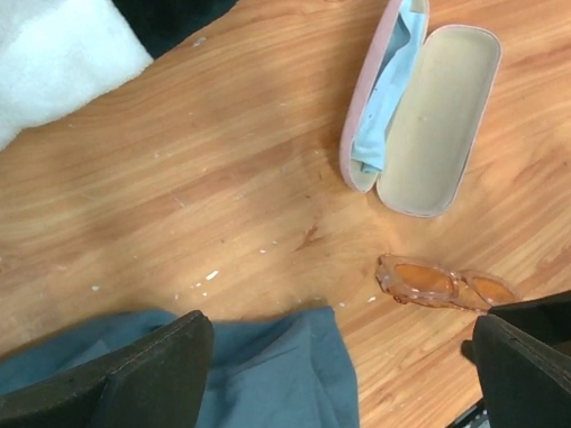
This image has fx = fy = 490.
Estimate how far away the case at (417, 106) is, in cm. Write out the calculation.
Actual size ~ 15.1 cm
Edges: (385, 203), (444, 26)
Size in pixels = sqrt((444 - 385)**2 + (203 - 26)**2) = 187 px
Distance from the camera = focal length * actual size / size in pixels = 490 * 15.1 / 187 = 39.6 cm
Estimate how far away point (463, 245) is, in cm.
42.2
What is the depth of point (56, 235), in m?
0.280
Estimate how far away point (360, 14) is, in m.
0.367
